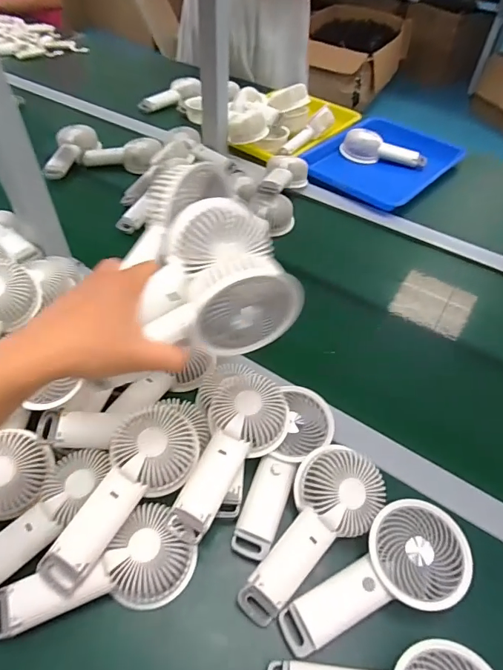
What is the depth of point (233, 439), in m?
0.411
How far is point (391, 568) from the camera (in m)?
0.371
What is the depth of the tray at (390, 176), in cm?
91.4
